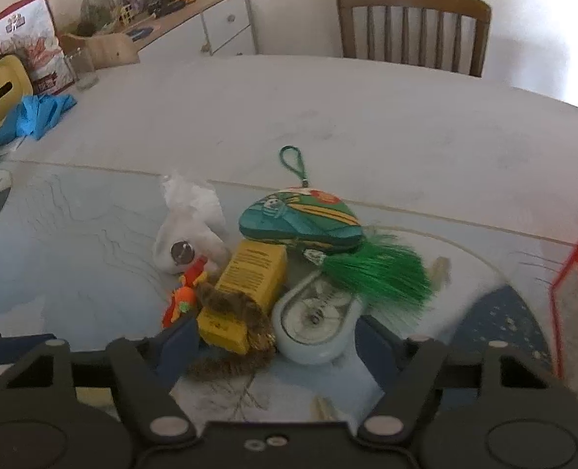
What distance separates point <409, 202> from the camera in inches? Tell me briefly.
Roughly 11.5 in.
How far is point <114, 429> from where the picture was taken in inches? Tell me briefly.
About 2.0 in.
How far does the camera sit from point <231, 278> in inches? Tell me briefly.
Roughly 8.7 in.
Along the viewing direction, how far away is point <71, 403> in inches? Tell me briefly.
It's roughly 2.2 in from the lens.
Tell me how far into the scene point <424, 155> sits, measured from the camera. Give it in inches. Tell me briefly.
Roughly 13.0 in from the viewpoint.
